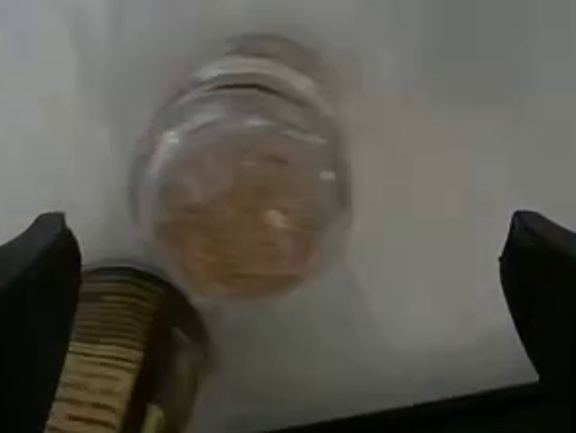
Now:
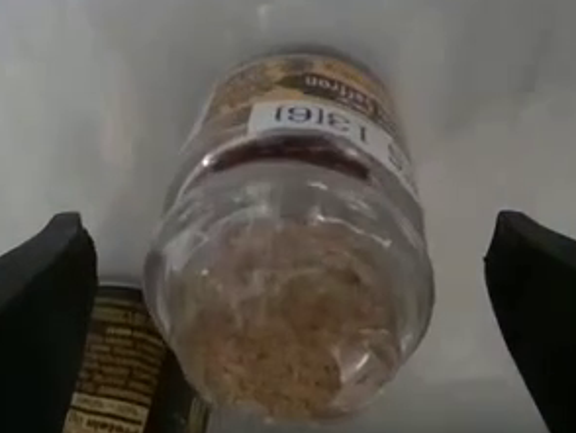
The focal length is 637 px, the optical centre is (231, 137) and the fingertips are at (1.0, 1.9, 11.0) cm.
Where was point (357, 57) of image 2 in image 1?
[308, 45]
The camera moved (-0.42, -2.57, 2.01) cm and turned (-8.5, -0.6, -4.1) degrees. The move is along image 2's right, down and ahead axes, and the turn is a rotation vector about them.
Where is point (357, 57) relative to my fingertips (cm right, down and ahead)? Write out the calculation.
Same point in image 1: (308, 45)
Lens distortion: small
With the camera's turn undone = (308, 45) rotated by (8.5, 0.6, 4.1) degrees = (327, -48)
Disparity in y = -48 - 57 = -105 px
Pixels from centre = -48 - 137 = -185 px
Depth = (focal length * move down - pixels from centre * move ahead) / disparity = (637 * (-2.57) - (-185) * 2.01) / (-105) = (-1637.09 - (-371.85)) / (-105) = -1265.24 / (-105) = 12.0 cm
Right of the camera = (x - centre x) * depth / focal length = (357 - 231) * 12.0 / 637 = 2.4 cm
Down from the camera = (y - centre y) * depth / focal length = (57 - 137) * 12.0 / 637 = -1.5 cm
From the fingertips = (right, down, depth) - fingertips = (2.4, -1.5, 12.0) - (1.0, 1.9, 11.0) = (1.4, -3.4, 1.0) cm
If I closed now, would that point be between the fingertips? no
